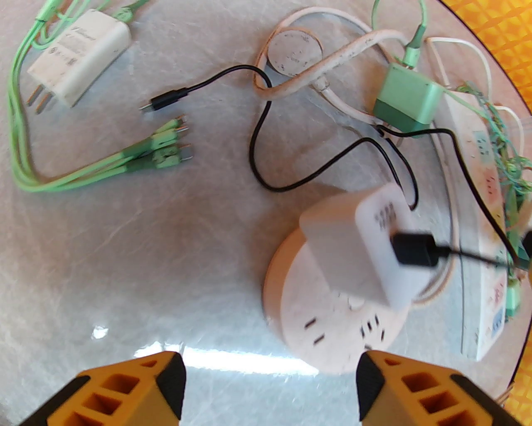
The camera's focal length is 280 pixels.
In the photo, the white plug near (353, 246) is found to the right of the gripper.
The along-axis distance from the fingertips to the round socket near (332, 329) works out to 0.043m.
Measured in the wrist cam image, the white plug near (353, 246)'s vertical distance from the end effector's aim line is 0.026m up.
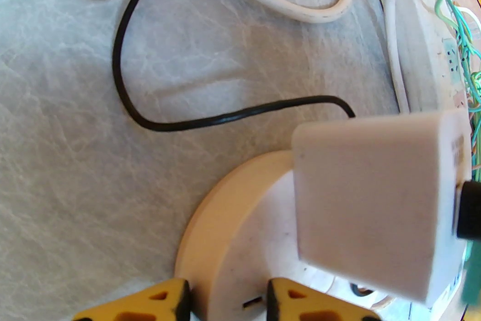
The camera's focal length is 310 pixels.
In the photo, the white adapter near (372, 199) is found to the right of the gripper.
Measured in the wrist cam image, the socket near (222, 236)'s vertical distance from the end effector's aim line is 0.017m up.
